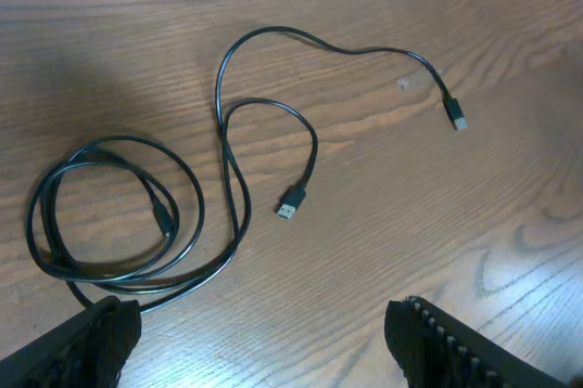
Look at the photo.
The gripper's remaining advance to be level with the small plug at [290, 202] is 0.22 m.
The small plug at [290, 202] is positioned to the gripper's right.
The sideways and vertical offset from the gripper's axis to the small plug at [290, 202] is 0.02 m to the right and 0.08 m down.
